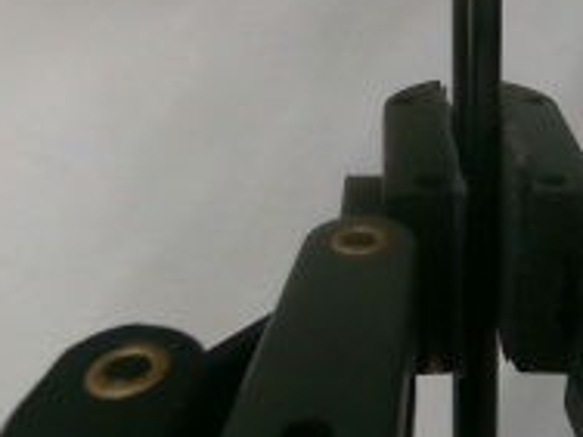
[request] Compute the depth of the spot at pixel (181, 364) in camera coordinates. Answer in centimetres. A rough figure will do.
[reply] Approx. 6 centimetres
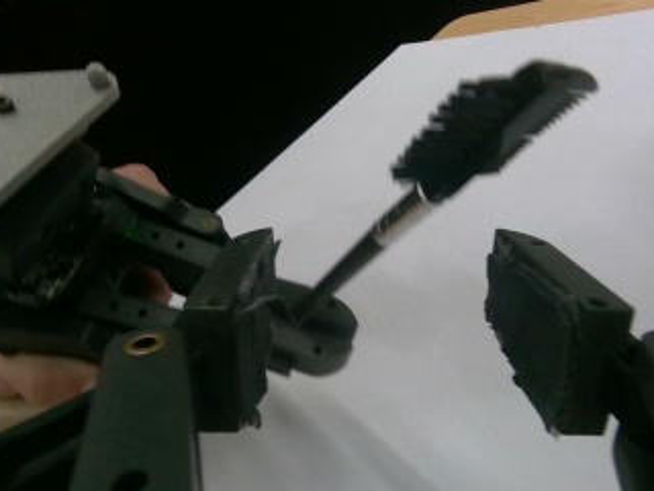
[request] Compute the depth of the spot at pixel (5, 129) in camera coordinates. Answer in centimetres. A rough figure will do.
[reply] Approx. 11 centimetres
